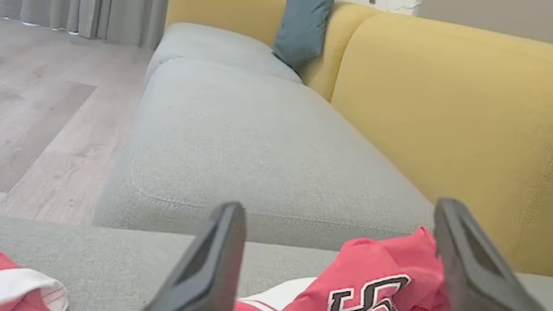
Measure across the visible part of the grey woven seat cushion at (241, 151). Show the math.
Physical span ≈ 52.0 cm
Opposite edges: (127, 140), (394, 168)
Apparent span = sqrt((394 - 127)^2 + (168 - 140)^2) = 268 px
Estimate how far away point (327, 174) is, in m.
0.81
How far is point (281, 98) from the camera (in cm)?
129.1
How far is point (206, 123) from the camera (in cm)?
89.7
